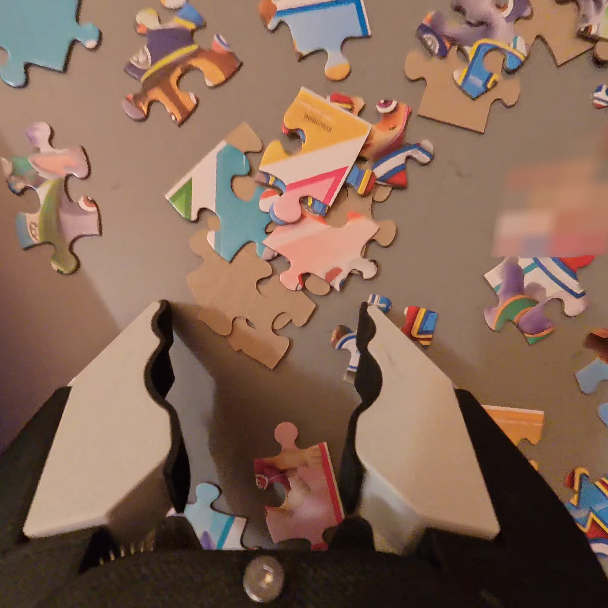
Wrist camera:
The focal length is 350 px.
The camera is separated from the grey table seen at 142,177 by 15.0 cm.
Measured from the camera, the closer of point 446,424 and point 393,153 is point 446,424.
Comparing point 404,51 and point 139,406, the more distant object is point 404,51.
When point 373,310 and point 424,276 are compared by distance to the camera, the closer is point 373,310.
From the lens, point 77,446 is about 6.6 cm away.
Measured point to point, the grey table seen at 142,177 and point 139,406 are 11.0 cm apart.
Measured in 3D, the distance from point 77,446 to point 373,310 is 9.9 cm.
